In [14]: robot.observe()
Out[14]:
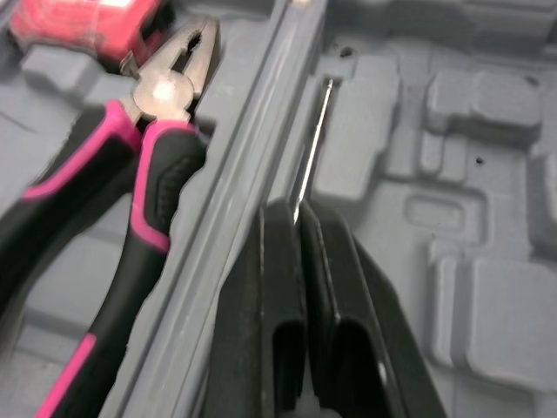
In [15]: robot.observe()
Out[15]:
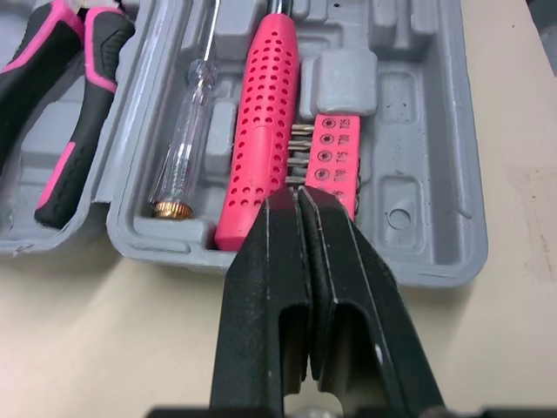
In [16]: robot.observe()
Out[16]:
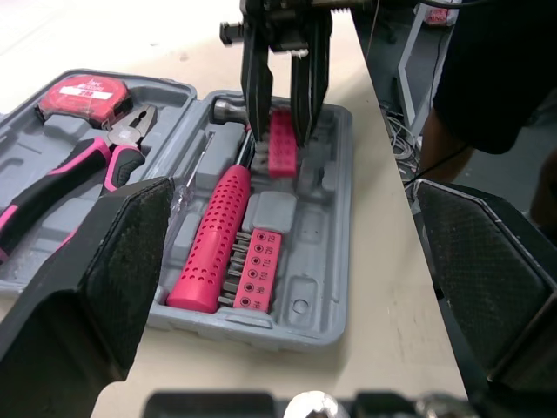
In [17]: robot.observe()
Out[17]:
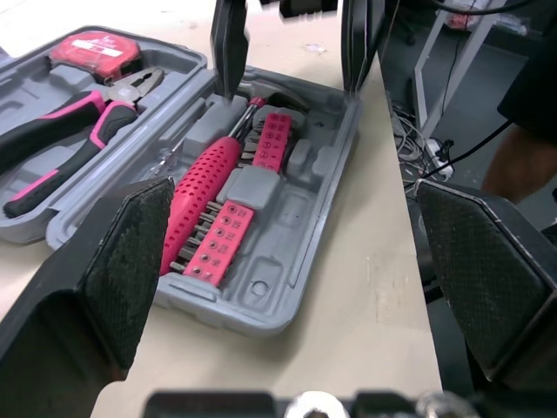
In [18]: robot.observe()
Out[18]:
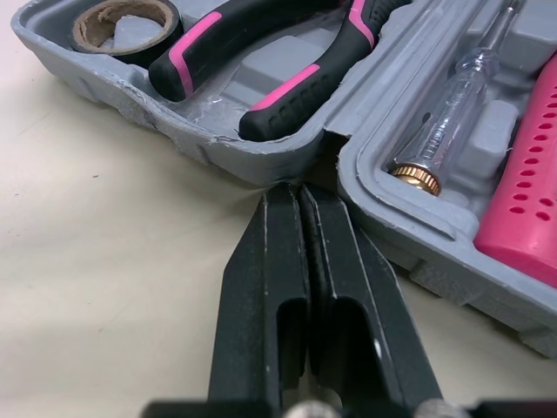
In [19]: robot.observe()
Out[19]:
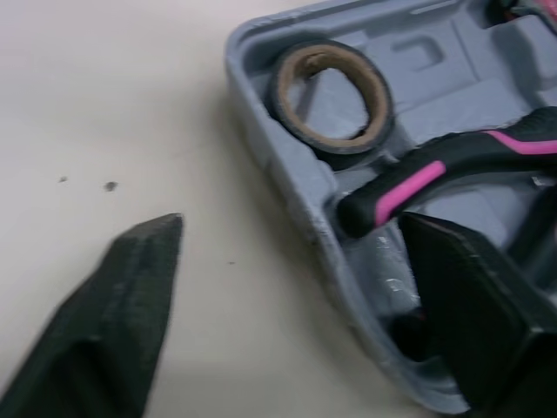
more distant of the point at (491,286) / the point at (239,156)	point at (239,156)
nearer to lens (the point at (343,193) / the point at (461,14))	point at (343,193)
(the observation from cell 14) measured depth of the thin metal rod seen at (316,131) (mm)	115
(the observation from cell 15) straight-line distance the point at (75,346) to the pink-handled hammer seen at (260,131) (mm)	102
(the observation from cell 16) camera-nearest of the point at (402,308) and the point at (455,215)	point at (455,215)
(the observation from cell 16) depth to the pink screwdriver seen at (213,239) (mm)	180
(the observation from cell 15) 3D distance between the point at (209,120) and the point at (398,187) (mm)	77
